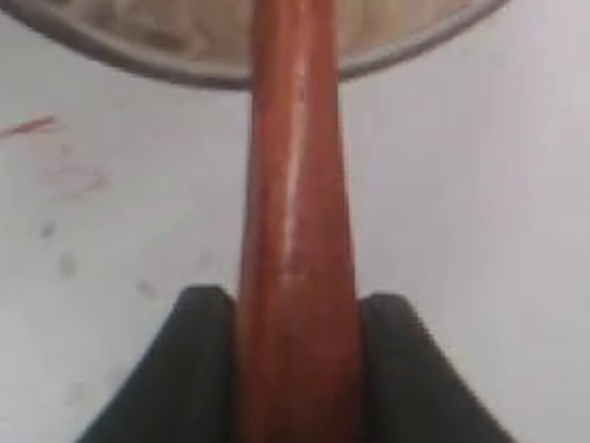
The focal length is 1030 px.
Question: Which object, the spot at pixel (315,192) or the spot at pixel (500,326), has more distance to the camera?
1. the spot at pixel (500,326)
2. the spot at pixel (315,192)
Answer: 1

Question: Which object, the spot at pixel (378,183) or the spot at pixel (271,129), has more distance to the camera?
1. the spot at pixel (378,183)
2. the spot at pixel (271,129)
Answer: 1

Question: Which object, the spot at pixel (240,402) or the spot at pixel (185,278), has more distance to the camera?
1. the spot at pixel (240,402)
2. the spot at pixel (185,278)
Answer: 2

